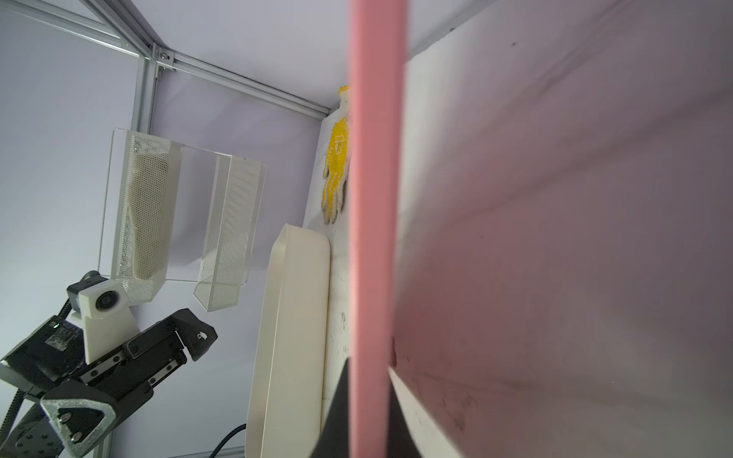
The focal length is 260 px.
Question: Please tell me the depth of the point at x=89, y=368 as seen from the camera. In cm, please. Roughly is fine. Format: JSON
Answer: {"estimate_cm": 27}

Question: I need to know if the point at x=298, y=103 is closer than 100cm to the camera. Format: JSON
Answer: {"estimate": true}

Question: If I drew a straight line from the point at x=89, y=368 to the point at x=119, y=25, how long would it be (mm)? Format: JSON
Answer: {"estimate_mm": 507}

